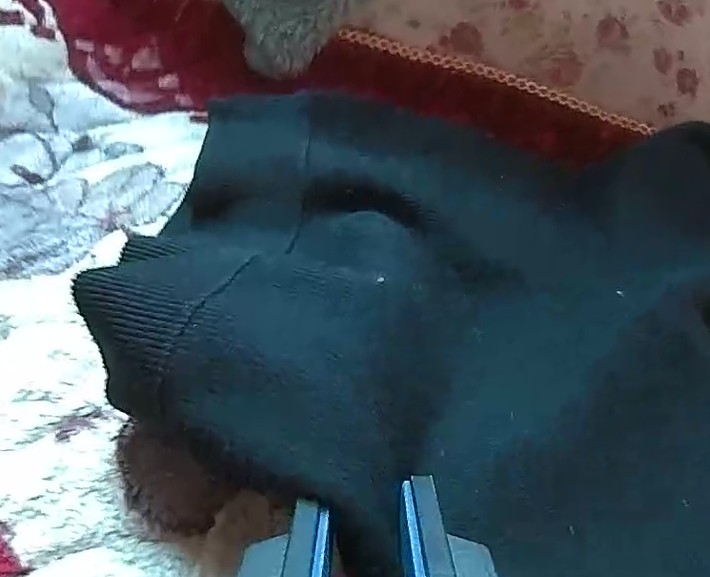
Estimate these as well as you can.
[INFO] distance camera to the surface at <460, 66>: 41.6 cm
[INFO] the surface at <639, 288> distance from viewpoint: 21.9 cm
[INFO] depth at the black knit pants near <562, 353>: 18.8 cm
